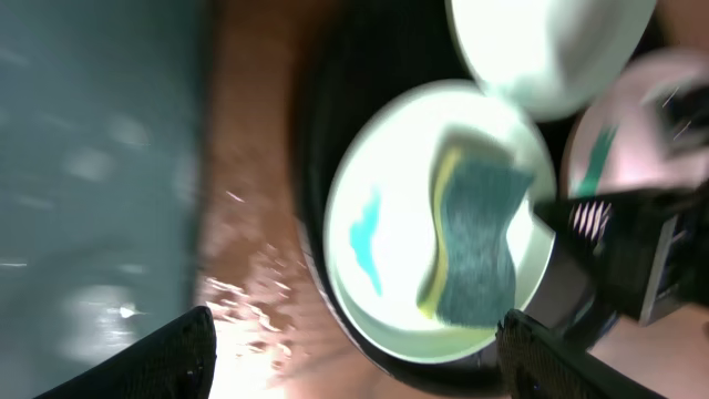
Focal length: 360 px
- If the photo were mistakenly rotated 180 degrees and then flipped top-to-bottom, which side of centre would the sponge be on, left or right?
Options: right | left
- left
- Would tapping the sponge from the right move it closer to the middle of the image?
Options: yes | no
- yes
